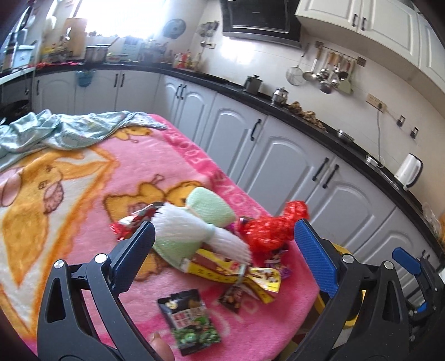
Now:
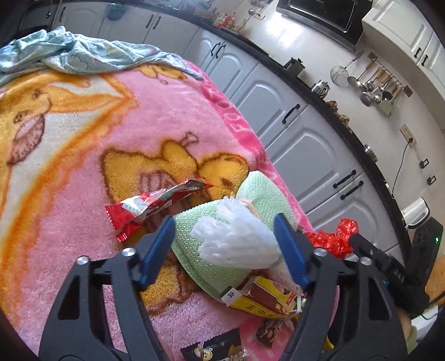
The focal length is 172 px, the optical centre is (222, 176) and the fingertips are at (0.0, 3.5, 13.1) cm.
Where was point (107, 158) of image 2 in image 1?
[107, 201]
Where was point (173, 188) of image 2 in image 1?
[145, 208]
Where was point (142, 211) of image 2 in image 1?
[129, 223]
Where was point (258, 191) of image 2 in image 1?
[195, 199]
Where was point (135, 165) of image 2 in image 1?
[124, 202]
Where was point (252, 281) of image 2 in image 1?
[196, 252]
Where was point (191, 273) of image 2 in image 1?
[161, 254]
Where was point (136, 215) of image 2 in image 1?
[127, 226]
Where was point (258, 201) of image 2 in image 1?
[196, 204]
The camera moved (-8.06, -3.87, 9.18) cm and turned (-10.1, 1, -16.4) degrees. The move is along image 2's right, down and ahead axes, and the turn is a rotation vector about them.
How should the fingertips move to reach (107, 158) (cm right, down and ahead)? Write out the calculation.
Match in image 1: (107, 201)
Lens distortion: large, but it mostly cancels out here
With the camera's turn undone = (107, 201) rotated by (10.1, -1, 16.4) degrees = (104, 137)
Disparity in y = 137 − 158 = -21 px
Pixels from centre = 137 − 176 = -39 px
Depth = (focal length × move down − pixels from centre × move ahead) / disparity = (172 × (-3.87) − (-39) × 9.18) / (-21) = (-665.64 − (-358.02)) / (-21) = -307.62 / (-21) = 14.6 cm
Right of the camera ≈ -11.7 cm
Down from the camera ≈ -1.8 cm
Offset = (right, down, depth) − fingertips = (-11.7, -1.8, 14.6) − (0.0, 3.5, 13.1) = (-11.7, -5.3, 1.5) cm
Between the fingers? no
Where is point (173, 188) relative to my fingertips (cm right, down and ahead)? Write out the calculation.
Match in image 1: (145, 208)
Lens distortion: small
With the camera's turn undone = (145, 208) rotated by (10.1, -1, 16.4) degrees = (140, 154)
Disparity in y = 154 − 188 = -34 px
Pixels from centre = 154 − 176 = -22 px
Depth = (focal length × move down − pixels from centre × move ahead) / disparity = (172 × (-3.87) − (-22) × 9.18) / (-34) = (-665.64 − (-201.96)) / (-34) = -463.68 / (-34) = 13.6 cm
Right of the camera = (x − centre x) × depth / focal length = (173 − 222) × 13.6 / 172 = -3.9 cm
Down from the camera = (y − centre y) × depth / focal length = (188 − 176) × 13.6 / 172 = 0.9 cm
Offset = (right, down, depth) − fingertips = (-3.9, 0.9, 13.6) − (0.0, 3.5, 13.1) = (-3.9, -2.6, 0.5) cm
Between the fingers? no
